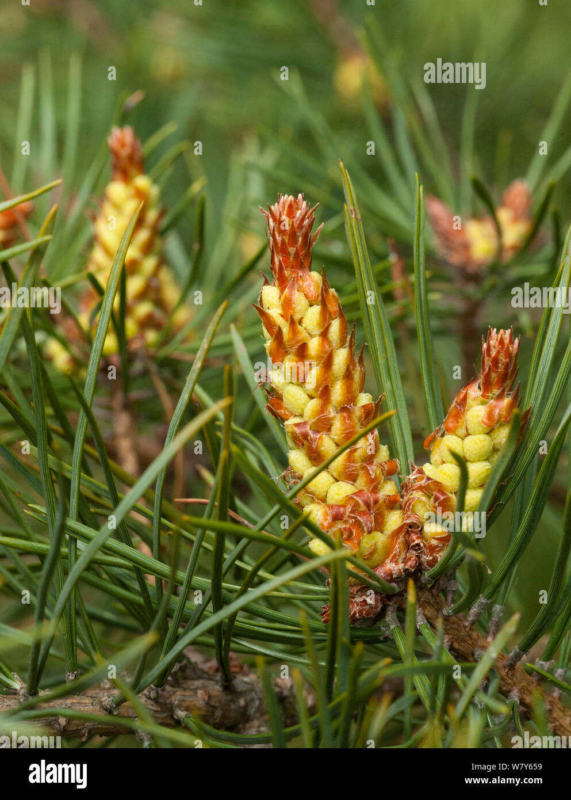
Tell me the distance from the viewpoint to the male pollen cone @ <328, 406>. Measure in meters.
0.104 meters
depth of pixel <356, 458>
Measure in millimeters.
105 millimeters
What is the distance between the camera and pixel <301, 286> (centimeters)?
10.2 centimeters
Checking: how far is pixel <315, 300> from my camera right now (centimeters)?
10.2 centimeters
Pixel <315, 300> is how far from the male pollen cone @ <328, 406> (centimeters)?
1.1 centimeters
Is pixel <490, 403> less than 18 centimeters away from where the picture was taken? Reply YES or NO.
YES
